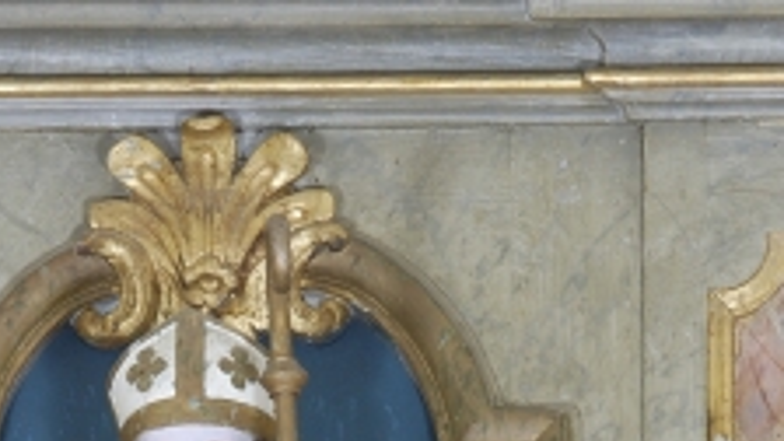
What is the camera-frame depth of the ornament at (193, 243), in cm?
727.4
